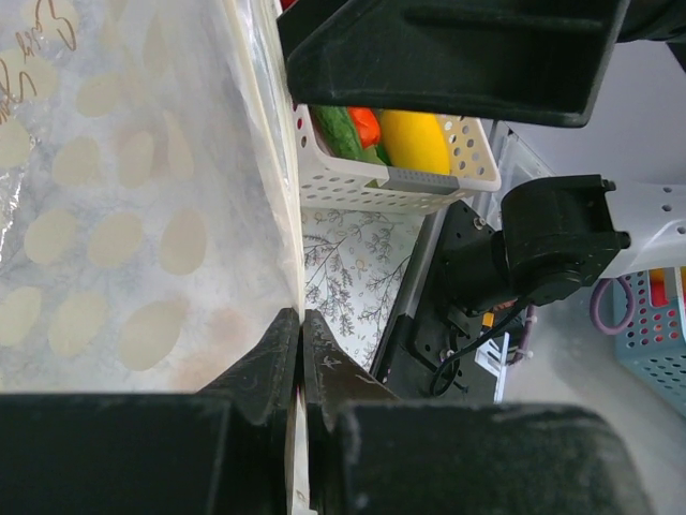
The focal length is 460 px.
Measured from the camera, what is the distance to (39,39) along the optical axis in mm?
292

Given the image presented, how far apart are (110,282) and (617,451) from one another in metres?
0.286

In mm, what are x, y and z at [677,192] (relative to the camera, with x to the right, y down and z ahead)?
(243, -47, 353)

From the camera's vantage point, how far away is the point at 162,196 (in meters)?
0.281

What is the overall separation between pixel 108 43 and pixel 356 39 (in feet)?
0.818

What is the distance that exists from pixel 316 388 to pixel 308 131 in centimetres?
25.5

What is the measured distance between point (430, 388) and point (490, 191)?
0.589 ft

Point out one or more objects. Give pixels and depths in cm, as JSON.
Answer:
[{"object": "bag", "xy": [86, 215], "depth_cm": 27.7}, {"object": "basket", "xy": [397, 177], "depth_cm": 34.3}, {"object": "green pod", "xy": [337, 129], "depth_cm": 37.4}]

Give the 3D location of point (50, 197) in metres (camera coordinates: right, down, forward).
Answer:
(-0.180, -0.037, 0.270)

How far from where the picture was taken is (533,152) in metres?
0.680

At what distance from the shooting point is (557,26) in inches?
4.76

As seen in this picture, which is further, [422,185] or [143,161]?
[422,185]

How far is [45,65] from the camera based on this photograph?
11.42 inches

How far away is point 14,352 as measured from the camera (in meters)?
0.234

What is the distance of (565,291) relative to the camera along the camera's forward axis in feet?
1.188

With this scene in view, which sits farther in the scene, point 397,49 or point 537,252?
point 537,252

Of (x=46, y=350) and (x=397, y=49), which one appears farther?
(x=46, y=350)

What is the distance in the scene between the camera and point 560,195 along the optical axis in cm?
35.9
